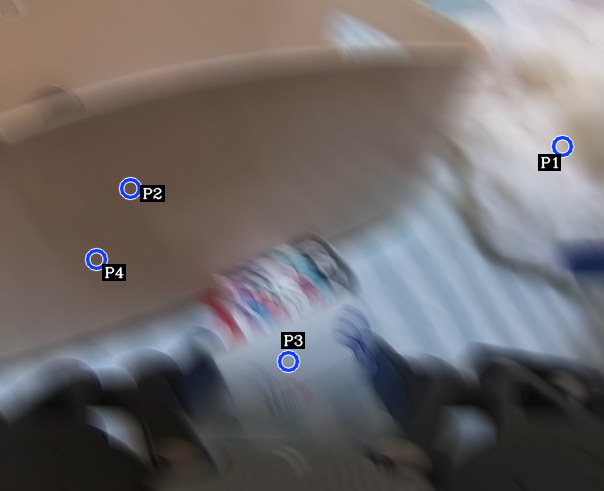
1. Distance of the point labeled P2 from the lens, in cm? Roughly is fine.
9 centimeters
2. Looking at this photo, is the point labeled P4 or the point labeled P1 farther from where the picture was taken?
The point labeled P1
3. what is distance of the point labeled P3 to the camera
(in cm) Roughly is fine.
13 centimeters
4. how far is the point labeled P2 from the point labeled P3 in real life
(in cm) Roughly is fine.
8 centimeters
